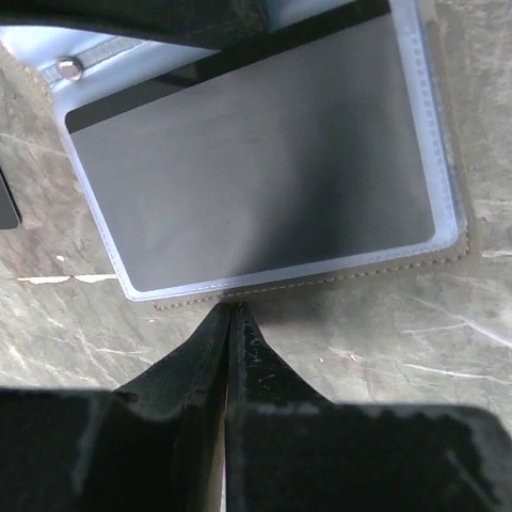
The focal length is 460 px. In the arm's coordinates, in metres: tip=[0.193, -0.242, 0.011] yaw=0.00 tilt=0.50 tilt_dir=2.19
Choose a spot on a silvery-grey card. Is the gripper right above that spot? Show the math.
Silvery-grey card: pixel (249, 172)
Spot straight below the gripper: (235, 308)
Gap right in the picture ≈ 0.009 m
Gap up in the picture ≈ 0.051 m
Picture right, in the arm's axes = (cos(yaw), sin(yaw)) = (cos(0.00), sin(0.00)) = (1.000, 0.000)
Picture up, in the arm's axes = (-sin(yaw), cos(yaw)) = (0.000, 1.000)
Move = gap right × picture right + gap up × picture up = 0.009 × (1.000, 0.000) + 0.051 × (0.000, 1.000) = (0.009, 0.051) m
New position = tip + move = (0.193, -0.242) + (0.009, 0.051) = (0.202, -0.191) m
Distance to move = √(0.009² + 0.051²) = 0.052 m
Lined up (within 0.02 m)? 0.052 ≥ 0.02, so no
